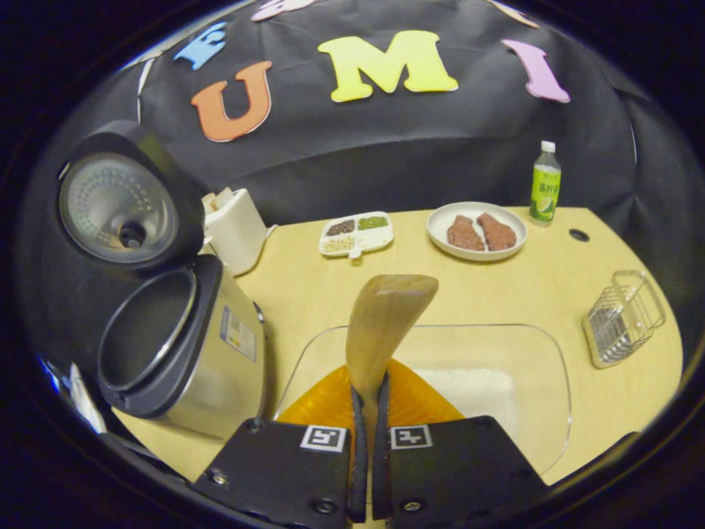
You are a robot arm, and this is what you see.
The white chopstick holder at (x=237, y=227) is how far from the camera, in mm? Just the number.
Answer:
431
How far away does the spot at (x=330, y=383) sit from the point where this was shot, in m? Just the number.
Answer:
0.110
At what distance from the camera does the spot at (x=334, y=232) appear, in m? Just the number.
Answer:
0.527
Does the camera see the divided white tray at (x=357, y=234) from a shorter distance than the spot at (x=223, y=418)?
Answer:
no
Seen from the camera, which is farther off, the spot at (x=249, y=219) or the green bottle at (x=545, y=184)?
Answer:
spot at (x=249, y=219)
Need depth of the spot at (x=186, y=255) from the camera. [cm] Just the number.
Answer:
24.3
